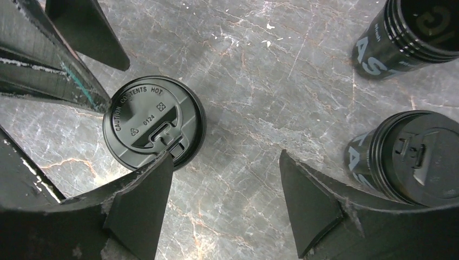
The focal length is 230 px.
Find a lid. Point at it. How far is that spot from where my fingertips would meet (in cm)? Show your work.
Where the fingertips would meet: at (225, 157), depth ≈ 15.0 cm
Lid: at (155, 116), depth ≈ 20.0 cm
Forward = object depth − fingertip depth = 20.0 − 15.0 = 5.0 cm
Right of the fingertips ≈ -6.1 cm
Down from the fingertips ≈ -2.9 cm
Distance = √(forward² + right² + down²) = √(5.0² + (-6.1)² + (-2.9)²) = 8.4 cm
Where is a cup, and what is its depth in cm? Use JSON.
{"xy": [408, 40], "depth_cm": 20.7}
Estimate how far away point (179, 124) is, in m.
0.200
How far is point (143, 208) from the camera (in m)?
0.098
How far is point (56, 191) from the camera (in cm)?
29.9
